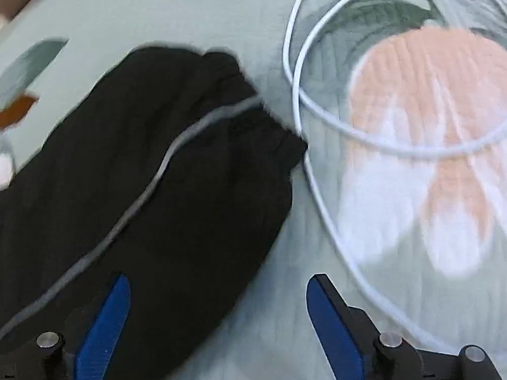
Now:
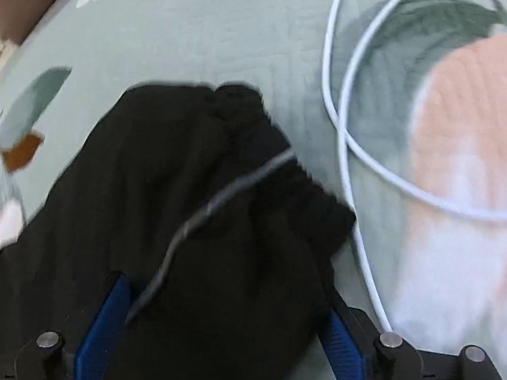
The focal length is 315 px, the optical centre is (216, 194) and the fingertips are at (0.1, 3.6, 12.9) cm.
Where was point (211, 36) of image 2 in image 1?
[196, 19]
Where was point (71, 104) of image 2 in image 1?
[66, 69]
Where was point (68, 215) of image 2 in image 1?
[67, 153]
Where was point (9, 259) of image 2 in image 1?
[1, 200]
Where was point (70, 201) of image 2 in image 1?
[70, 141]
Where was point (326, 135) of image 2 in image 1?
[284, 90]
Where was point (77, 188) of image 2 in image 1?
[78, 130]
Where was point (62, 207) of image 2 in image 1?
[62, 147]
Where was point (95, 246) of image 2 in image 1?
[97, 167]
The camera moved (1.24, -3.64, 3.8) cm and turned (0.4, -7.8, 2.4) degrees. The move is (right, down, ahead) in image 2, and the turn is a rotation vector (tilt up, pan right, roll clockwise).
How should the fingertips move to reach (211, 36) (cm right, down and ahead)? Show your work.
Match in image 1: (196, 19)
Lens distortion: too large to triangulate
Depth by eye ≈ 18.6 cm
Right of the camera ≈ -0.3 cm
Down from the camera ≈ -10.3 cm
Offset = (right, down, depth) − fingertips = (-0.3, -10.3, 18.6) − (0.1, 3.6, 12.9) = (-0.4, -13.9, 5.7) cm
Between the fingers? no
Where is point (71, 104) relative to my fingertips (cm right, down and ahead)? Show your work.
Match in image 1: (66, 69)
Lens distortion: too large to triangulate
Depth by eye ≈ 24.4 cm
Right of the camera ≈ -12.6 cm
Down from the camera ≈ -7.9 cm
Offset = (right, down, depth) − fingertips = (-12.6, -7.9, 24.4) − (0.1, 3.6, 12.9) = (-12.7, -11.5, 11.5) cm
Between the fingers? no
